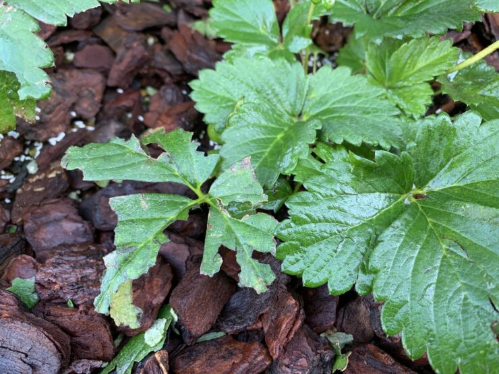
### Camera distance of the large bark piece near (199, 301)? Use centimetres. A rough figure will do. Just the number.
35

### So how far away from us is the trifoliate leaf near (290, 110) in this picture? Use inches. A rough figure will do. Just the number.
15

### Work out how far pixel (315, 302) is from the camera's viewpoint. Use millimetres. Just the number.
359

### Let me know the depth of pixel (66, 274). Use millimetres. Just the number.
351

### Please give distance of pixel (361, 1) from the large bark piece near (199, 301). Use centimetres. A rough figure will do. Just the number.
19

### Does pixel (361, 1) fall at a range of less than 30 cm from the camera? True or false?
false

